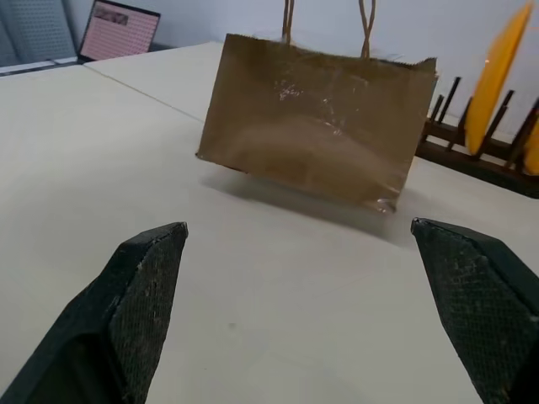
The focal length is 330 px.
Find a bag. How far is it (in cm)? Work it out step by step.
Pixel: (322, 124)
Opposite edges: (221, 62), (424, 119)
Span in the image = √((424 - 221)² + (119 - 62)²) = 211 px
Actual span ≈ 18.4 cm
Distance = focal length · actual span / span in the image = 330 · 18.4 / 211 = 28.8 cm
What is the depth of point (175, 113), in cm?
48.9
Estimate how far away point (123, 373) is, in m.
0.061
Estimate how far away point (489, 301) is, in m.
0.067
